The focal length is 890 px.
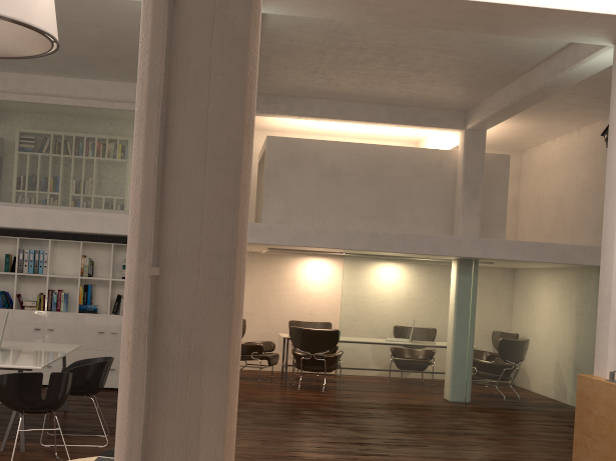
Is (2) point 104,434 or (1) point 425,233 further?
(1) point 425,233

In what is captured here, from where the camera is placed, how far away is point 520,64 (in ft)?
42.0

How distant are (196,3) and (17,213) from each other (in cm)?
1221

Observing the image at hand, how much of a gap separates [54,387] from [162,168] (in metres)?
6.31

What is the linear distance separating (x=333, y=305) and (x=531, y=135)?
5632mm

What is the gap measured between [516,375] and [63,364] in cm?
790

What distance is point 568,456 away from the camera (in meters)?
11.3

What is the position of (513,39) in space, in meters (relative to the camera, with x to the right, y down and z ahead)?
(2.64, -2.46, 11.59)

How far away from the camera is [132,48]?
13.3 metres

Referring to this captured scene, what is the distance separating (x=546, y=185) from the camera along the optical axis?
1886 centimetres

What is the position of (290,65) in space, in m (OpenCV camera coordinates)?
(-0.26, -2.51, 13.71)

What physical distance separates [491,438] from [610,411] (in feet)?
10.6

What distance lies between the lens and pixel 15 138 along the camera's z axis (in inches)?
615

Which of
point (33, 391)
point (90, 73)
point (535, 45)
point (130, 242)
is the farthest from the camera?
point (90, 73)

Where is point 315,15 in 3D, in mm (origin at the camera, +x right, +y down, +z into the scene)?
(78, -2373, 9971)

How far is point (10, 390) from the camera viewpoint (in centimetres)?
871

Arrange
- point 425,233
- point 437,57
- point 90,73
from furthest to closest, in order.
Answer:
point 425,233 > point 90,73 > point 437,57

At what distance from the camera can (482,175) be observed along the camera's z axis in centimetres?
1633

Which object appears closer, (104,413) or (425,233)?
(104,413)

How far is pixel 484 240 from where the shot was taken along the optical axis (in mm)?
15356

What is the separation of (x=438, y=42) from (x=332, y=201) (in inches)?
204

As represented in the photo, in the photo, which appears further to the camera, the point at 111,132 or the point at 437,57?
the point at 111,132

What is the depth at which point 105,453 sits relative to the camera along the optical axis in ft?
20.8
